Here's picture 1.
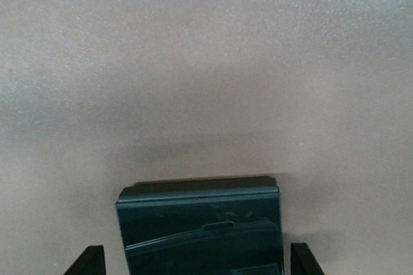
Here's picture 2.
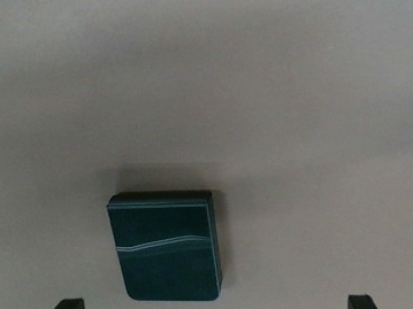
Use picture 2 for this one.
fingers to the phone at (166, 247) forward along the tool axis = 14 cm
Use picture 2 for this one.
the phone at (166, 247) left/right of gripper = left
